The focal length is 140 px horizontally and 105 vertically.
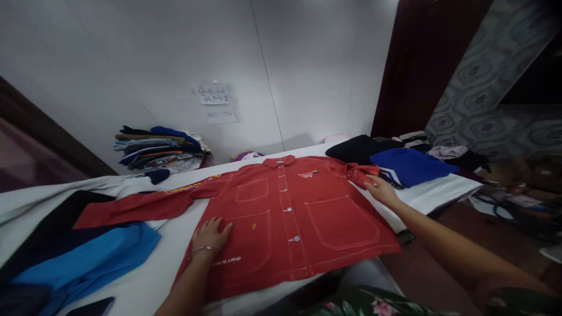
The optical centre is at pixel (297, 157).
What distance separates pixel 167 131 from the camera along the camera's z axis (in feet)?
3.664

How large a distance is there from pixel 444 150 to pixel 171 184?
2.690 metres

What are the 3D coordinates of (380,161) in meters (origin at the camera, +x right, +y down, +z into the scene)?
(0.387, 0.022, 0.636)

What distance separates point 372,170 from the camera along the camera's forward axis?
59.6 centimetres

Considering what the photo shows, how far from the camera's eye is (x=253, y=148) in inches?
63.19

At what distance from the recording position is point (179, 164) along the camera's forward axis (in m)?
1.045

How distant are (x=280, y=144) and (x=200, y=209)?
1.282 meters

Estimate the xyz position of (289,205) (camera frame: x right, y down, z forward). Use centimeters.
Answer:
(-3.1, 23.3, 51.5)

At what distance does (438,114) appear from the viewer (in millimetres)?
1689

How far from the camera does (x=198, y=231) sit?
0.430 m

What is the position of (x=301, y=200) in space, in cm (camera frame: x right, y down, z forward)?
(1.4, 21.8, 53.0)

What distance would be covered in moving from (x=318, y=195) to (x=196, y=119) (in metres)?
1.378

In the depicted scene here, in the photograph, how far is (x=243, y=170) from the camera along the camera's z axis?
0.769 m

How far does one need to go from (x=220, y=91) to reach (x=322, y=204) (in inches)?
55.29

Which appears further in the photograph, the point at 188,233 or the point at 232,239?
the point at 188,233

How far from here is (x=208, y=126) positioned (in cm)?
130.7

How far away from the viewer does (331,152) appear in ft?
2.952

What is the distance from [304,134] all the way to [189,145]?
46.60 inches

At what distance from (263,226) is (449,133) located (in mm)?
2503
